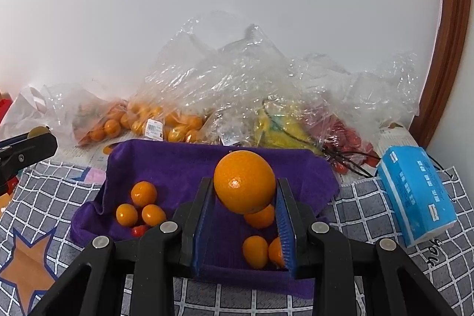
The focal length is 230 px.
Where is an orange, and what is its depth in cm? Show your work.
Location: (243, 175)
Edge pixels: (226, 155), (262, 209)
Size in pixels = sqrt((262 - 226)^2 + (209 - 155)^2) = 65 px
Real size: about 3.3 cm
Depth = focal length * real size / size in pixels = 230 * 3.3 / 65 = 11.7 cm
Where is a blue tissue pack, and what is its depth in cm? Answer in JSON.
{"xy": [422, 204], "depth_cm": 22.8}
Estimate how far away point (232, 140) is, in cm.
40.1
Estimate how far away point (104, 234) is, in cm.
26.7
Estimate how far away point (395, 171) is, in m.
0.290
